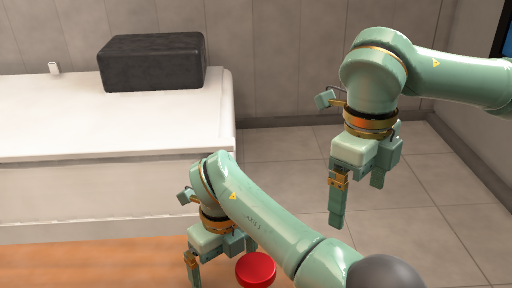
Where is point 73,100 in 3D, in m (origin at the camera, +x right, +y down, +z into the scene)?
(-0.960, -0.229, 2.048)

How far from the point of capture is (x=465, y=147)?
241.1 centimetres

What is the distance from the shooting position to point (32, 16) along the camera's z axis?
2.388m

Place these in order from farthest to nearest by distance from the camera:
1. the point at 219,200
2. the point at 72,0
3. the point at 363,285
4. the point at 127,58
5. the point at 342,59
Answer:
1. the point at 342,59
2. the point at 72,0
3. the point at 127,58
4. the point at 219,200
5. the point at 363,285

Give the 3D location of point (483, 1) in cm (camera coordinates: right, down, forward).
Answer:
(129.0, -80.8, 220.7)

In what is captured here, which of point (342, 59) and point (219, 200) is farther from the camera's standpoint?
point (342, 59)

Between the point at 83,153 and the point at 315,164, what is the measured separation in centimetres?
135.2

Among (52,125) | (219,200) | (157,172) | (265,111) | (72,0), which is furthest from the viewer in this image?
(265,111)

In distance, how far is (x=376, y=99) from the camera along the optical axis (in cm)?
46.7

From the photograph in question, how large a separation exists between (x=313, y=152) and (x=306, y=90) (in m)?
0.478

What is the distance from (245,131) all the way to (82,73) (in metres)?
1.121

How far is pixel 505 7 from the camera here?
6.243ft

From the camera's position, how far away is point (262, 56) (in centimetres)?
258.8

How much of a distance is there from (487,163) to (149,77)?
196.7 cm

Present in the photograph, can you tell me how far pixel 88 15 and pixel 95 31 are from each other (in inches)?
3.97

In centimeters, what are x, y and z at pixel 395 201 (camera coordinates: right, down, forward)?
(74.6, 30.8, 208.2)

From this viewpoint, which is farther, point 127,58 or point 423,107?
point 423,107

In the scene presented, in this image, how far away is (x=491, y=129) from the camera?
219.1cm

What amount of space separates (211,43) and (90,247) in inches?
76.39

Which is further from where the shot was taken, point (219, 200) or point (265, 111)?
point (265, 111)

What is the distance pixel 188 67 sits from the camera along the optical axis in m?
2.064

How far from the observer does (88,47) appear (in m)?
2.502

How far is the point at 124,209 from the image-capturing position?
5.773ft
